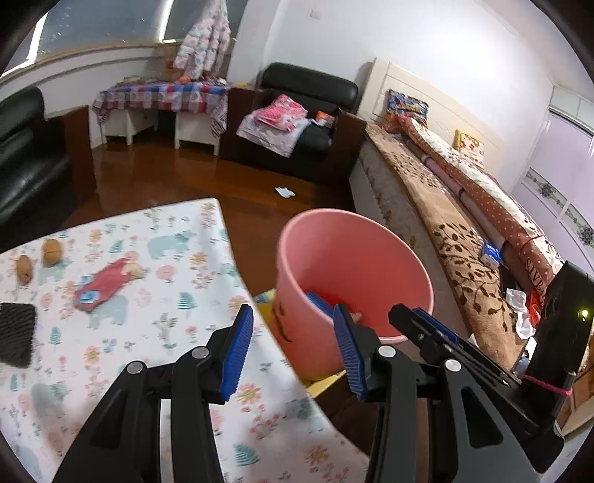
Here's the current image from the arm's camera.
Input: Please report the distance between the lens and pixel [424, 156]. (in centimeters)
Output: roughly 102 centimetres
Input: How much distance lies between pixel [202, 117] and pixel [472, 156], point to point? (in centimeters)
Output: roughly 227 centimetres
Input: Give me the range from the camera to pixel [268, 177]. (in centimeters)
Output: roughly 145 centimetres
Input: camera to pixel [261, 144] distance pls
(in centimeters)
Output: roughly 132 centimetres
